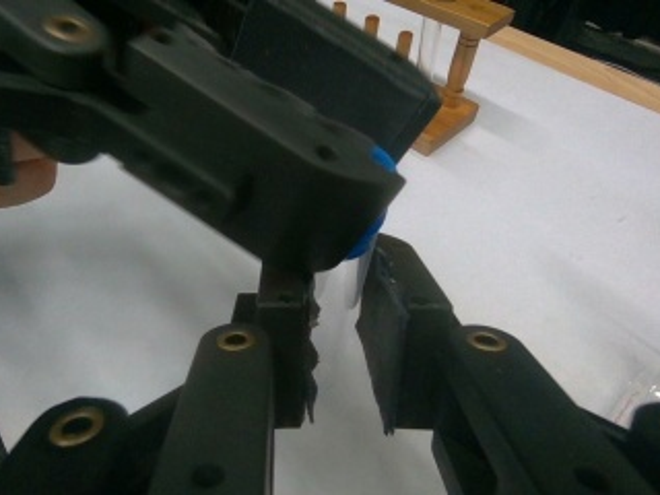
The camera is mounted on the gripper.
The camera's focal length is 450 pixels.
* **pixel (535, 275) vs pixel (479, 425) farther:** pixel (535, 275)
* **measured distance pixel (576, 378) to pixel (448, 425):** 17.4 centimeters
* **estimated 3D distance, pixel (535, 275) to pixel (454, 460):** 21.1 centimeters
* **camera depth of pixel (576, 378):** 23.1 centimeters
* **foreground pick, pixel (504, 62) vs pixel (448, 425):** pixel (448, 425)
